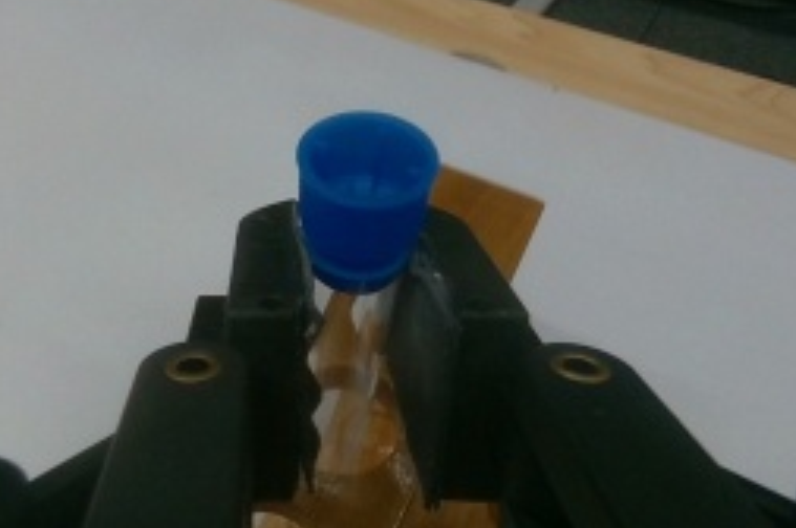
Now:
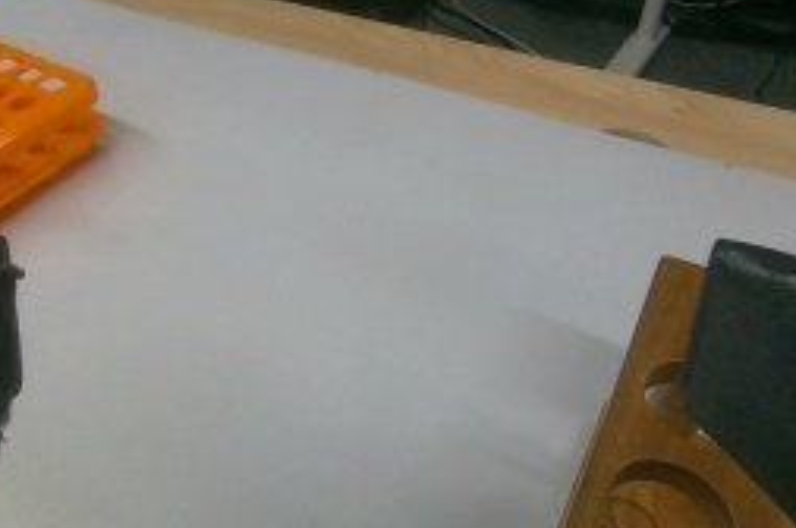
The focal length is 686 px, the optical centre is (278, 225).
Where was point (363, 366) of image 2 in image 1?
[152, 280]
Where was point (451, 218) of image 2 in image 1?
[272, 132]
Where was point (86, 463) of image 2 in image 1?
out of view
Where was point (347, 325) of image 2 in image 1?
[143, 239]
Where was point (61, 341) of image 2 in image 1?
out of view
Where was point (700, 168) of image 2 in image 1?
[528, 90]
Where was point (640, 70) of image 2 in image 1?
[540, 16]
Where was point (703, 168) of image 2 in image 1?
[531, 90]
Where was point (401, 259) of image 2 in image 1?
[212, 172]
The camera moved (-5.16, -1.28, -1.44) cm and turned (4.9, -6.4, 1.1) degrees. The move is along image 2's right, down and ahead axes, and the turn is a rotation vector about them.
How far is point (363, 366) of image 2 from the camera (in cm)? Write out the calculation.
Same point in image 1: (152, 280)
Lens distortion: small
With the camera's turn undone = (152, 280) rotated by (-4.9, 6.4, -1.1) degrees = (231, 340)
Parallax in x = 231 - 363 = -132 px
Pixels from centre = 231 - 278 = -47 px
Depth = (focal length * move right - pixels from centre * move ahead) / parallax = (686 * (-5.16) - (-47) * (-1.44)) / (-132) = (-3539.76 - 67.68) / (-132) = -3607.44 / (-132) = 27.3 cm
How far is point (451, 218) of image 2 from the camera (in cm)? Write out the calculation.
Same point in image 1: (272, 132)
Lens distortion: small
With the camera's turn undone = (272, 132) rotated by (-4.9, 6.4, -1.1) degrees = (347, 190)
Parallax in x = 347 - 451 = -104 px
Pixels from centre = 347 - 278 = 69 px
Depth = (focal length * move right - pixels from centre * move ahead) / parallax = (686 * (-5.16) - 69 * (-1.44)) / (-104) = (-3539.76 - (-99.36)) / (-104) = -3440.4 / (-104) = 33.1 cm
